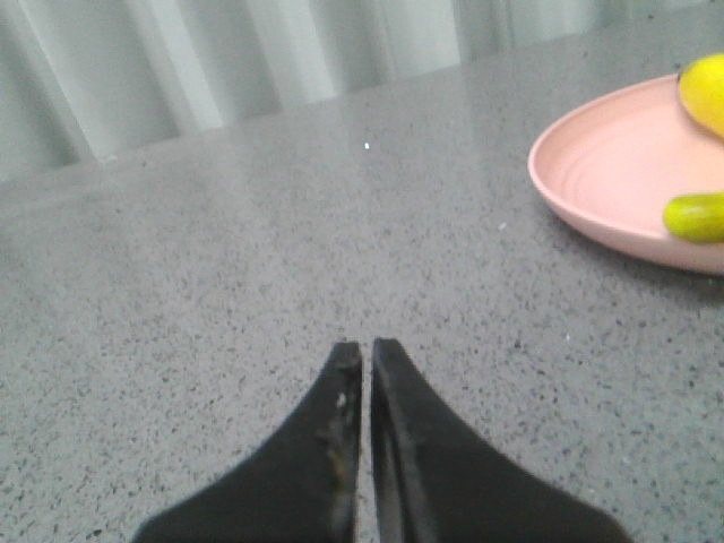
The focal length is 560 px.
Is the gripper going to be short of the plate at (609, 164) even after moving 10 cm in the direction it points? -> yes
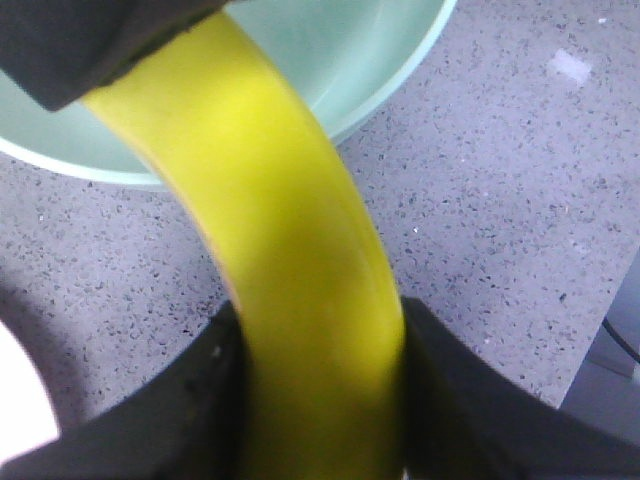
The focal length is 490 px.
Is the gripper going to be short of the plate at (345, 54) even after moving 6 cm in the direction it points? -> yes
